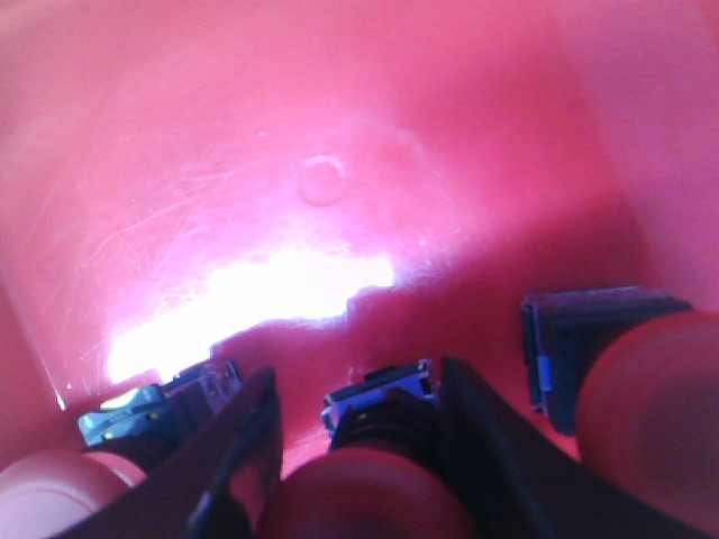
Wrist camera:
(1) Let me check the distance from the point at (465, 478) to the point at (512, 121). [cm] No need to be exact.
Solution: 11
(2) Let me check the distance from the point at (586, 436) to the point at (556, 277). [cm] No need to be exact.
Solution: 8
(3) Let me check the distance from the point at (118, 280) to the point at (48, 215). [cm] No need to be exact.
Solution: 3
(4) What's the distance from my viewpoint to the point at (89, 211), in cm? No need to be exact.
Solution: 18
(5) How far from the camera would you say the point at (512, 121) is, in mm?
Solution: 162
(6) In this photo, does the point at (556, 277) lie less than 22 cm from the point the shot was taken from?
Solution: yes
